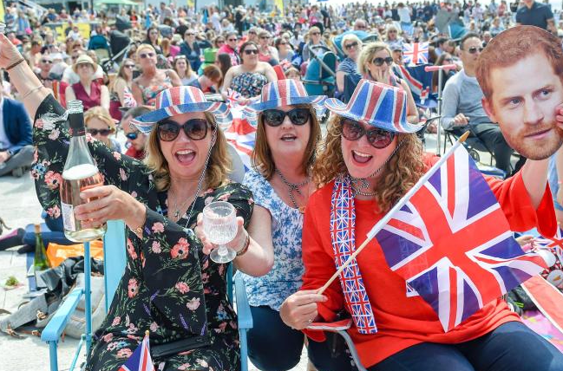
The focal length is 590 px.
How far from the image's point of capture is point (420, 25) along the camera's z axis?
2461 centimetres

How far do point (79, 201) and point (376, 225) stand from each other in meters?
1.04

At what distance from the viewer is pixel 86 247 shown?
118 inches

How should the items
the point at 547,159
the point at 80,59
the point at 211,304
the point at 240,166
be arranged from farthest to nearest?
1. the point at 80,59
2. the point at 240,166
3. the point at 211,304
4. the point at 547,159

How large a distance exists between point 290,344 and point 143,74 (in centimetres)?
641

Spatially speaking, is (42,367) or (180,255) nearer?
(180,255)

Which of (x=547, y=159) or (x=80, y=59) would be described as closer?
(x=547, y=159)

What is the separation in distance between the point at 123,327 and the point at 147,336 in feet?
0.82

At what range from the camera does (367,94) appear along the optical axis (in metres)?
2.47

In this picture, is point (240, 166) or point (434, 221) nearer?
point (434, 221)

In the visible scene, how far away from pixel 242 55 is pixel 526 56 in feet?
21.0

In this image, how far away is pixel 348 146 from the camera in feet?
8.28

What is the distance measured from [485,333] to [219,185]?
4.30 feet

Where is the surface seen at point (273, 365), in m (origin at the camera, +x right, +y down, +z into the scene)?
(-0.03, 0.86, 2.83)

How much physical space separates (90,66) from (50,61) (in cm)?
382

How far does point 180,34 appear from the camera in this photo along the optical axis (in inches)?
728

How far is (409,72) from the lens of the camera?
9.50 metres

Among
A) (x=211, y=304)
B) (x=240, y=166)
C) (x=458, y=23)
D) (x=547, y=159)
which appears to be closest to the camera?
(x=547, y=159)

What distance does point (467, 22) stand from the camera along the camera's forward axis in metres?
27.0

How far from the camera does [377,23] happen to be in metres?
26.1

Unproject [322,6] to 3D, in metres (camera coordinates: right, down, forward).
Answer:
(2.33, -10.18, 33.26)

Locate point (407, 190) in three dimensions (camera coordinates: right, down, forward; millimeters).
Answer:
(534, 20, 2461)

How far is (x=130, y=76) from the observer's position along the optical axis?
8.63 m
